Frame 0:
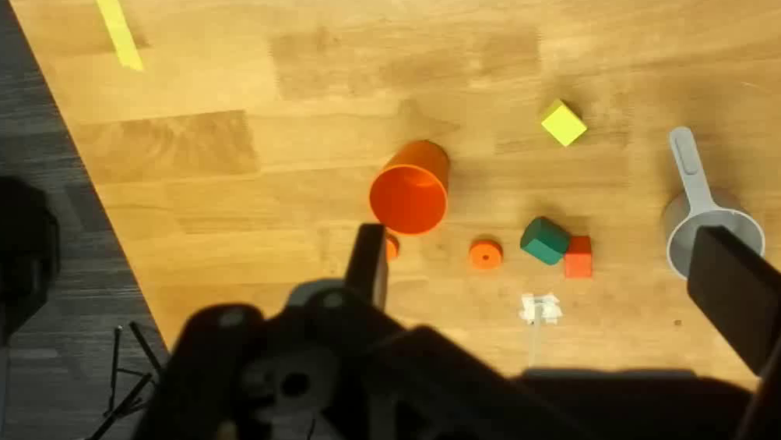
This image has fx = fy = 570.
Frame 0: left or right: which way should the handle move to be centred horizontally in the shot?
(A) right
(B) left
B
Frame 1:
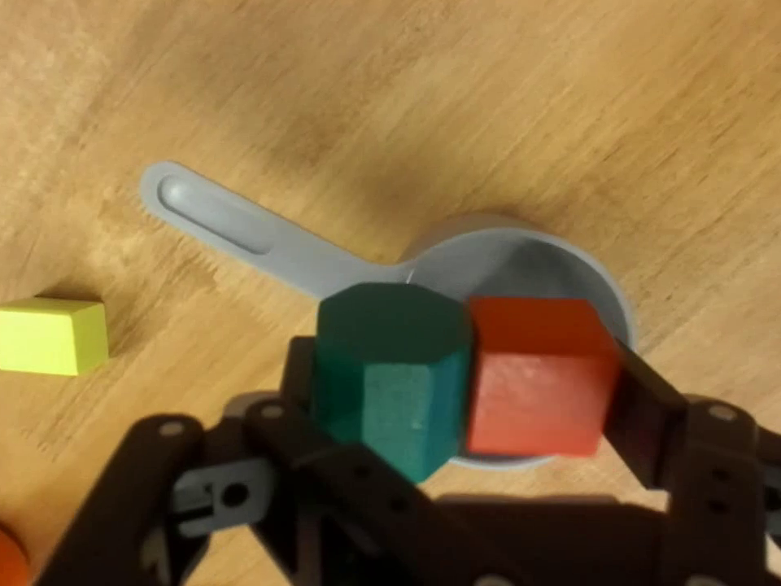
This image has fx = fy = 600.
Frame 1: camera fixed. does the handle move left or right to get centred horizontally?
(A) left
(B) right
B
